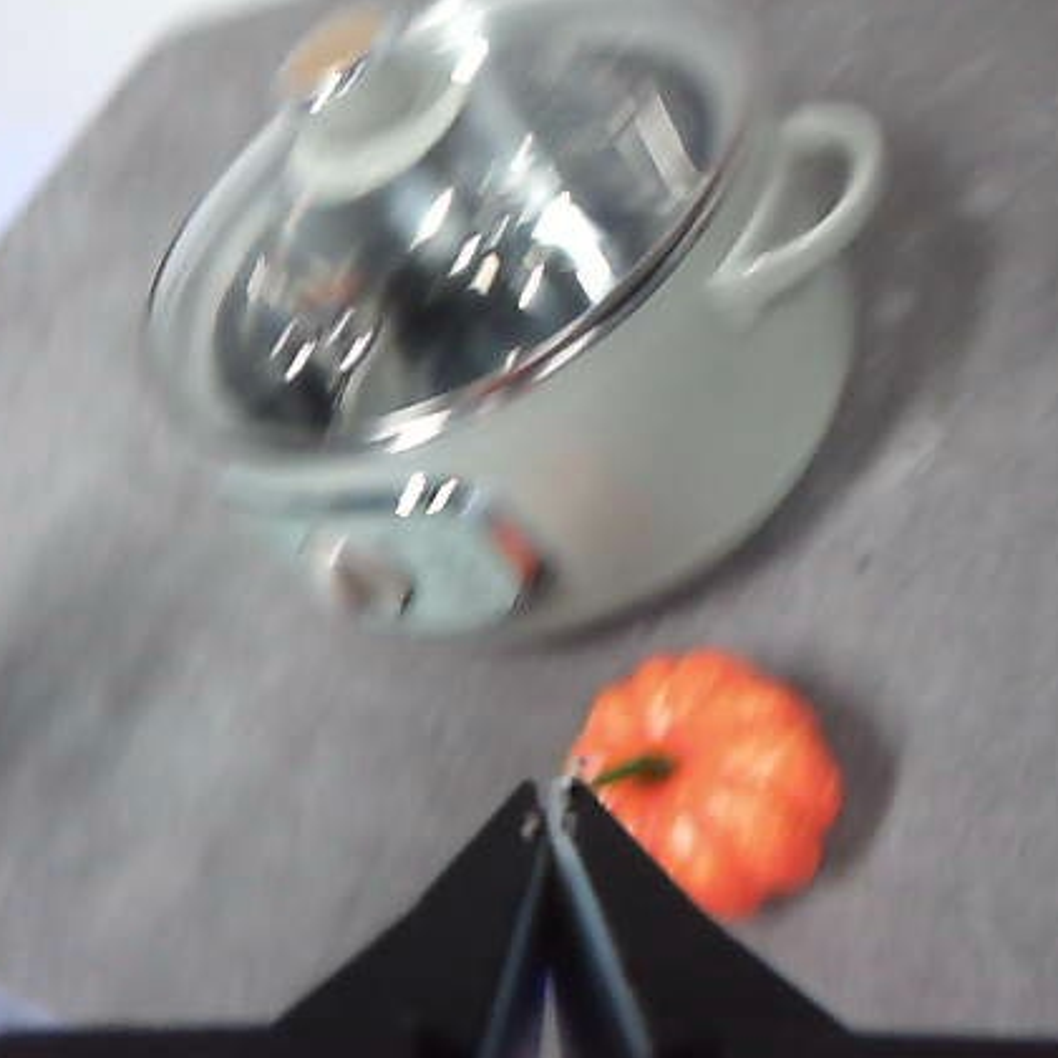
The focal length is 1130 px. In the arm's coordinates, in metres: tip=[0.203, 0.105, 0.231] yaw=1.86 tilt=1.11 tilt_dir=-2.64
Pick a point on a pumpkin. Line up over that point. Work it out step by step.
Pumpkin: pixel (714, 774)
Spot straight below the gripper: below the picture
Offset right in the picture ≈ -0.020 m
Offset up in the picture ≈ 0.104 m
Picture right, in the arm's axes = (cos(yaw), sin(yaw)) = (cos(1.86), sin(1.86)) = (-0.285, 0.958)
Picture up, in the arm's axes = (-sin(yaw), cos(yaw)) = (-0.958, -0.285)
Move = offset right × picture right + offset up × picture up = -0.020 × (-0.285, 0.958) + 0.104 × (-0.958, -0.285) = (-0.094, -0.049) m
New position = tip + move = (0.203, 0.105) + (-0.094, -0.049) = (0.109, 0.056) m
Length of the move = √((-0.094)² + (-0.049)²) = 0.106 m
Lined up to begin with (within 0.02 m)? 0.106 ≥ 0.02, so no
